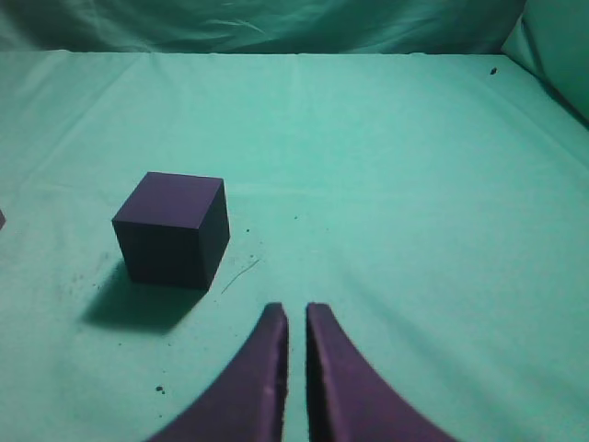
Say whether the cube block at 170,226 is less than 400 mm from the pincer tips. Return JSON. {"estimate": true}
